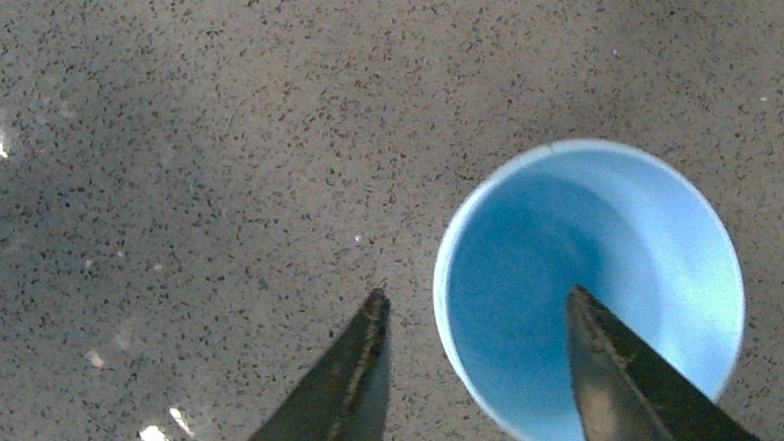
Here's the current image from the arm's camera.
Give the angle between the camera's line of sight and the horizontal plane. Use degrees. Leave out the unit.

86

